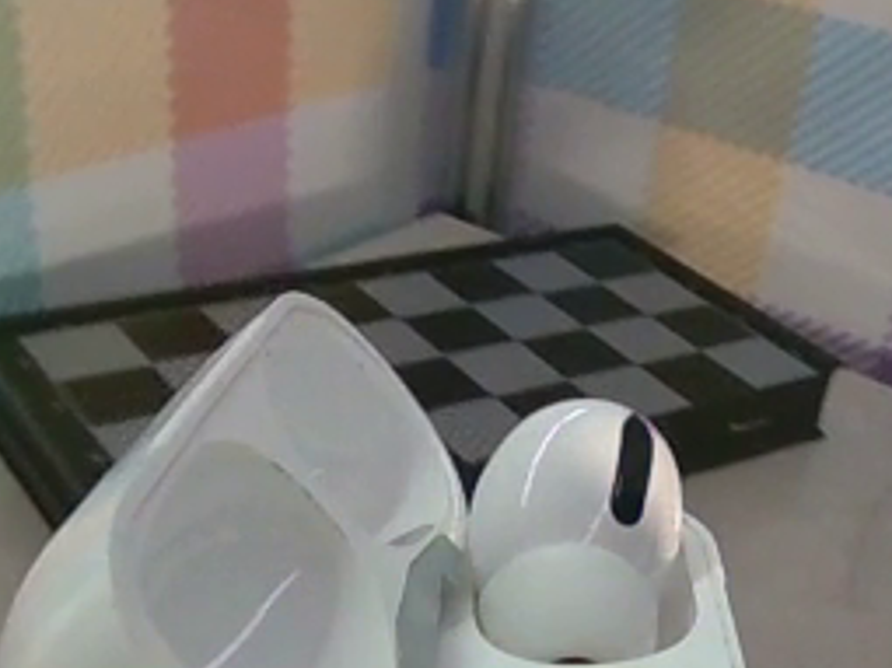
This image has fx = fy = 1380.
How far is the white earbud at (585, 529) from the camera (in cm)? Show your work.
Physical size ≈ 1.4 cm
Endpoints: (470, 529), (680, 529)
Size in pixels = 680 - 470 = 210 px
Depth = focal length × physical size / size in pixels = 1380 × 1.4 / 210 = 9.2 cm
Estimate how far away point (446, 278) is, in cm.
68.8
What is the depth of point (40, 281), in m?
0.651
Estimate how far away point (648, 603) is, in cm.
8.9
